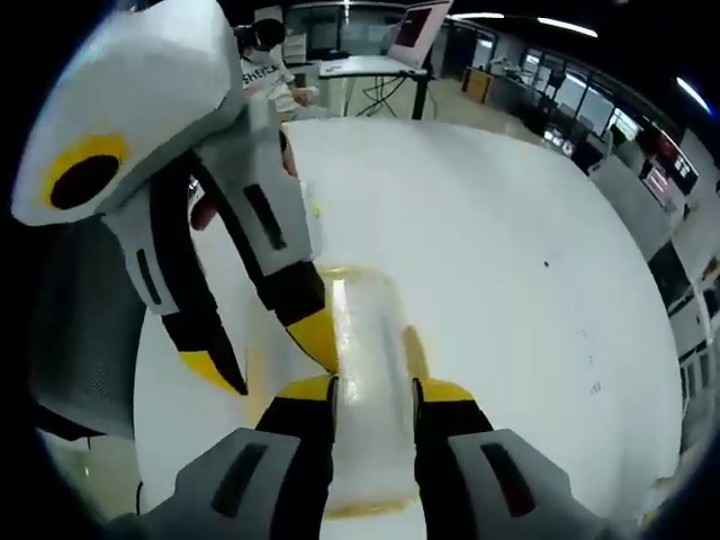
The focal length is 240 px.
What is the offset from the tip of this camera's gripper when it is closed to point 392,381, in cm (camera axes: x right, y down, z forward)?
(1.1, 4.5, 7.7)

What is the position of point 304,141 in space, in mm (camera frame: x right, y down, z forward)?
(-139, -287, 448)

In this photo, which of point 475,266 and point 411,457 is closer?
point 411,457

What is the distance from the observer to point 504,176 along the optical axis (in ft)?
1.393

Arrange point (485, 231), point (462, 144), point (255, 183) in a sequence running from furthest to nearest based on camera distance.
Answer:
point (462, 144), point (485, 231), point (255, 183)

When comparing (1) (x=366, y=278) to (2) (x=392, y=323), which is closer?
(2) (x=392, y=323)

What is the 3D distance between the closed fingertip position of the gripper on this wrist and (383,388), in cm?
8.9

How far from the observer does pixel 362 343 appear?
224 mm

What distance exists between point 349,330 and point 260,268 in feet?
0.520

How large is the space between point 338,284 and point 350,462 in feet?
0.603

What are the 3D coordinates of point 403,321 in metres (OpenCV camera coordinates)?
(0.036, 0.049, 0.239)

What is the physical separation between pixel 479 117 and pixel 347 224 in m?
3.822

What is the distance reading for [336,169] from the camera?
37.9 cm

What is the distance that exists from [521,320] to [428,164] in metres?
0.320

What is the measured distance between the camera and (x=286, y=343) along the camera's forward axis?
219 mm

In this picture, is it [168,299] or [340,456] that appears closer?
[168,299]

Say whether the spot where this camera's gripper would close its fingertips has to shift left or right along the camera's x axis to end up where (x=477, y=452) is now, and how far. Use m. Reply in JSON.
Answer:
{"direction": "right", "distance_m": 0.019}

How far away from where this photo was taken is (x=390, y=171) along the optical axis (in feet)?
1.266

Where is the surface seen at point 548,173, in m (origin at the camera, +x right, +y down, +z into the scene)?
(0.502, -0.279, 0.483)

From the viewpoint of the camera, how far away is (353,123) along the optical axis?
514mm

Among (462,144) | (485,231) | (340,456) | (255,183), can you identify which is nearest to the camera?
(255,183)

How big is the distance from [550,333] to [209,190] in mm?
351

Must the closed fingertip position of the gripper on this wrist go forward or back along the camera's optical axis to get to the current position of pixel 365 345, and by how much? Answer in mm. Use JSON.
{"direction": "forward", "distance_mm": 95}

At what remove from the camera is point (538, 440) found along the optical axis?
0.531ft

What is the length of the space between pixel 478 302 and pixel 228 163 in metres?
0.267

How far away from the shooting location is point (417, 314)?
0.244 meters

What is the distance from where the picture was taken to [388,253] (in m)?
0.285
